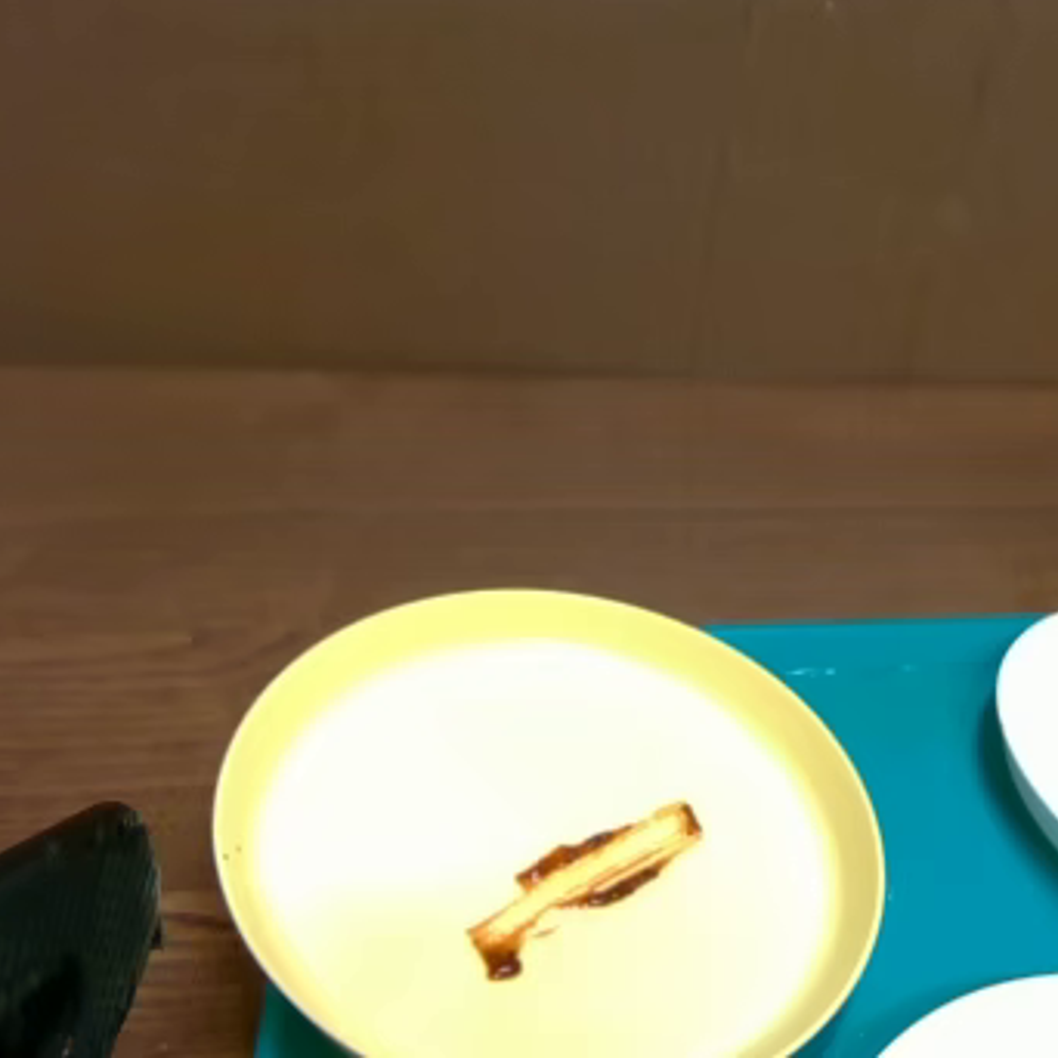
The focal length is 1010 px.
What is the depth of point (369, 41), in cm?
50.8
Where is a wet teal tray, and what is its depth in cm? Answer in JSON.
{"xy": [997, 917], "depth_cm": 29.4}
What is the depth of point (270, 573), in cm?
41.5
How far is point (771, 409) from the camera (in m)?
0.608
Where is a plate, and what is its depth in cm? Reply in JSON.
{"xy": [508, 716], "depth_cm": 33.0}
